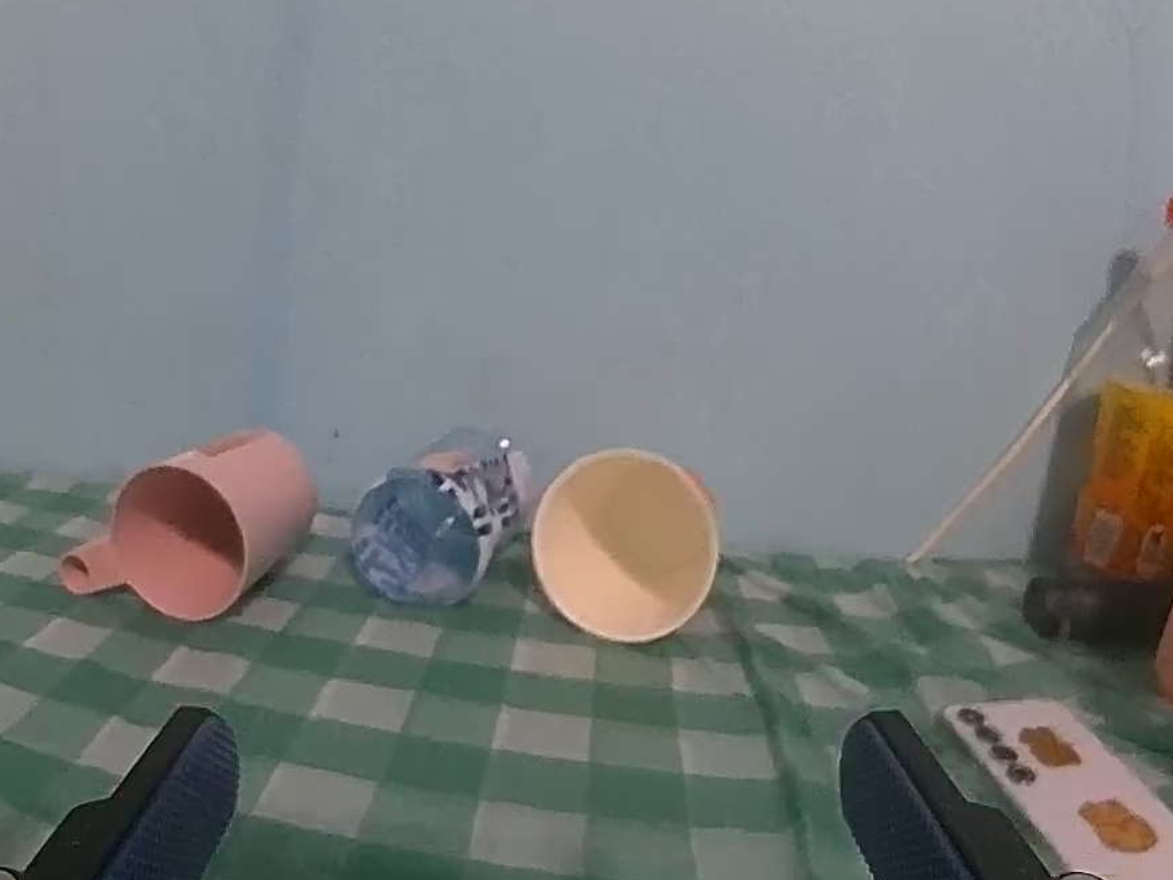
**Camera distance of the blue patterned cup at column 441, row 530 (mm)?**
Around 375 millimeters

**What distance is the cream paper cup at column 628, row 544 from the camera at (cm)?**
Around 42.4 centimeters

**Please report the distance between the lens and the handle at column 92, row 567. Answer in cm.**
Around 35.3 centimeters

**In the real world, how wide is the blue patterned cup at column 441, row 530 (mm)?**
Around 63 millimeters

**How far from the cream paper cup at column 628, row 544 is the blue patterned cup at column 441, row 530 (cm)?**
Around 10.3 centimeters

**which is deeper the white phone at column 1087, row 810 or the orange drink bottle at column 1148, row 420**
The orange drink bottle

